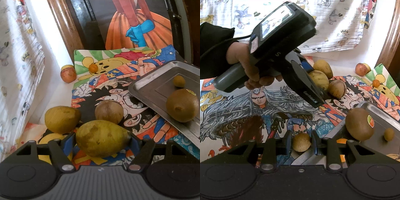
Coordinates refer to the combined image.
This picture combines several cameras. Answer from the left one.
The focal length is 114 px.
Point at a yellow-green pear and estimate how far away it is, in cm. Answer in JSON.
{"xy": [102, 138], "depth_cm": 12.3}
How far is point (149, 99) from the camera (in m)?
0.217
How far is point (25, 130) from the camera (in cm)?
22.1
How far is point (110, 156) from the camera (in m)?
0.151
